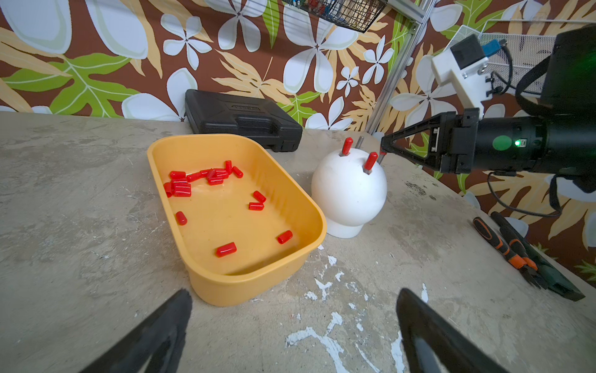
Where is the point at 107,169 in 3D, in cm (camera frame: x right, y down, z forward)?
(-28.1, -1.9, 31.1)

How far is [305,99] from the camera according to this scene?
0.68 m

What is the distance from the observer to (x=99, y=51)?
1.290ft

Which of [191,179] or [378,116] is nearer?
[191,179]

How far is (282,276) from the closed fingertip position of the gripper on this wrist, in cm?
13.9

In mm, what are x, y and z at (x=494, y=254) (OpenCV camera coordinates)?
(403, 136, 424)

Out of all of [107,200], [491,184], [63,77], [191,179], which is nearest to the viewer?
[107,200]

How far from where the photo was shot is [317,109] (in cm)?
72.8

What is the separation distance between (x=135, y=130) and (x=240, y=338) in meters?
0.41

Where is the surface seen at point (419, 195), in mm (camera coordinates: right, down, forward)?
(318, 30, 538)

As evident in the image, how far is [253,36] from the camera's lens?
19.96 inches

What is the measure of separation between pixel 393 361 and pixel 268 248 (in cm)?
17.7

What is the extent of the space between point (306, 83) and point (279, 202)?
0.46 meters

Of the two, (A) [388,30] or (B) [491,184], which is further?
(A) [388,30]

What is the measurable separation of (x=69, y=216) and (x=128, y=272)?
0.11m

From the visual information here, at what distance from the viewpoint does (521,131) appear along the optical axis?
0.22 meters

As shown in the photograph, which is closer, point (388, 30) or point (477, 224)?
point (477, 224)

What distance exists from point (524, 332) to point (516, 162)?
245mm

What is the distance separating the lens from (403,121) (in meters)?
0.81

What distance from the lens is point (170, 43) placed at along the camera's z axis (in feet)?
1.43

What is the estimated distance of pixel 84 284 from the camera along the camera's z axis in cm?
19.4

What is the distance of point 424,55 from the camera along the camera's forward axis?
0.73 m

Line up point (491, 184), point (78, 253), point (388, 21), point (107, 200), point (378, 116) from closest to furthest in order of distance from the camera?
point (78, 253)
point (107, 200)
point (491, 184)
point (388, 21)
point (378, 116)

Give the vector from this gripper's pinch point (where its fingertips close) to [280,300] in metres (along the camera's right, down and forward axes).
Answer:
(-0.018, 0.072, 0.138)

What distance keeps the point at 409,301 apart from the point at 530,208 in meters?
0.73

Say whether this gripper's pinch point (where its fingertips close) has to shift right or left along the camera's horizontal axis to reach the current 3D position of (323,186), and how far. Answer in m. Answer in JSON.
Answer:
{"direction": "right", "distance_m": 0.040}

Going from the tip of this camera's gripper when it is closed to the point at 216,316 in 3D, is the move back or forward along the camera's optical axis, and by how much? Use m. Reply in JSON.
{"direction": "forward", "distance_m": 0.109}
